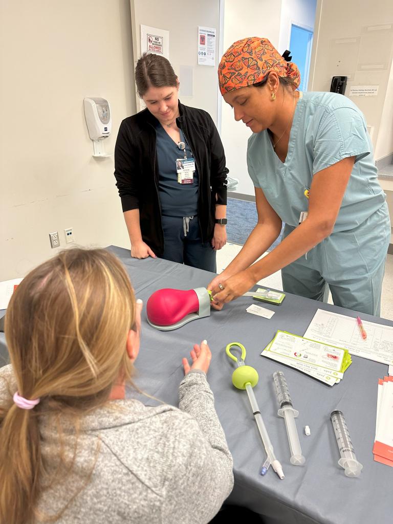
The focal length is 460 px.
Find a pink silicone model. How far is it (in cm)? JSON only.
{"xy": [171, 306], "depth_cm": 130.3}
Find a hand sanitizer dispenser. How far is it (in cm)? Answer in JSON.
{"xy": [98, 123], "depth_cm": 244.0}
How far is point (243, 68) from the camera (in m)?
1.196
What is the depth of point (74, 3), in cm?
223.5
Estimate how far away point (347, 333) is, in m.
1.248
